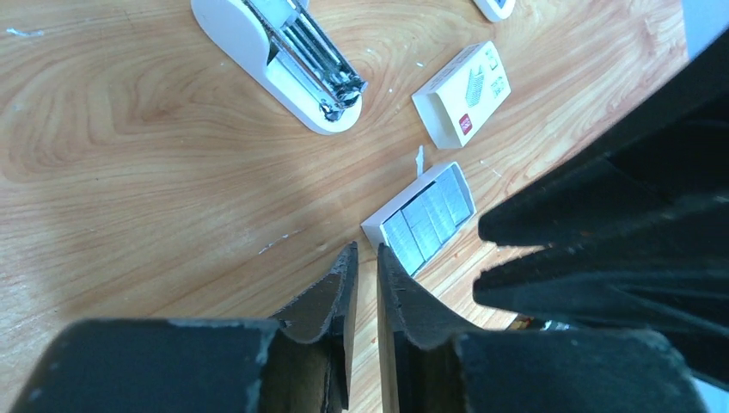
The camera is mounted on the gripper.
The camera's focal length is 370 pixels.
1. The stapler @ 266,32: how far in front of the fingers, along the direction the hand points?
29 mm
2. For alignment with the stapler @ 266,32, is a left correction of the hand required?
Yes
